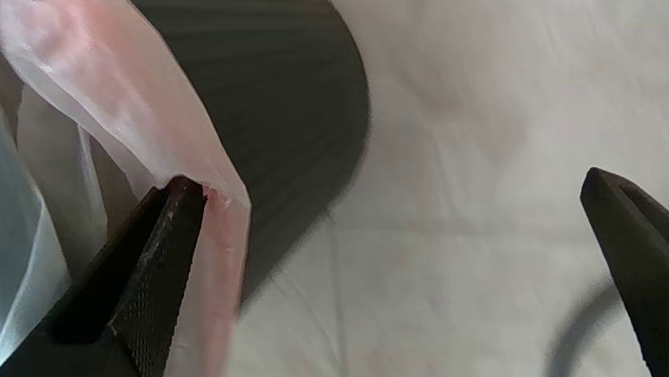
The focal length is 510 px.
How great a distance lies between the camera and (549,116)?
30.1cm

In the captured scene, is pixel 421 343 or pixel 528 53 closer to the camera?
pixel 528 53

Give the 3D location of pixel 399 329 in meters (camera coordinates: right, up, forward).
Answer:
(0.050, -0.108, 0.388)

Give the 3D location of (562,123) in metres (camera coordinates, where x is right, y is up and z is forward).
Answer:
(0.136, 0.039, 0.300)

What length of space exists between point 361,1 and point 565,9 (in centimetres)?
11.9

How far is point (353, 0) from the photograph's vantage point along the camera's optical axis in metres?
0.322

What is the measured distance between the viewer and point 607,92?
0.285 meters

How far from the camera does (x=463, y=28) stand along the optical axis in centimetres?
30.3

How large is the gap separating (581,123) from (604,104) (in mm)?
16

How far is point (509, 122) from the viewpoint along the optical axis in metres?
0.311

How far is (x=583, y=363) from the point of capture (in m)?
0.341

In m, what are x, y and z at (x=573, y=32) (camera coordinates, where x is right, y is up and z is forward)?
(0.133, 0.087, 0.282)

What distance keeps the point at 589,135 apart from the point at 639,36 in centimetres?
5.9

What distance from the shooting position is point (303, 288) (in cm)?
40.9

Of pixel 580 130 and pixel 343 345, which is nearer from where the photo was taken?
pixel 580 130

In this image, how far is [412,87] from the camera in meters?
0.327

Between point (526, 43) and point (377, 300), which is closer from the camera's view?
point (526, 43)

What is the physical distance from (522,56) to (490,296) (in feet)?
0.535

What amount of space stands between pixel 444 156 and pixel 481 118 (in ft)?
0.114

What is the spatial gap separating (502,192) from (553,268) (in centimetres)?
6.1

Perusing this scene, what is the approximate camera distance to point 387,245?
14.55 inches
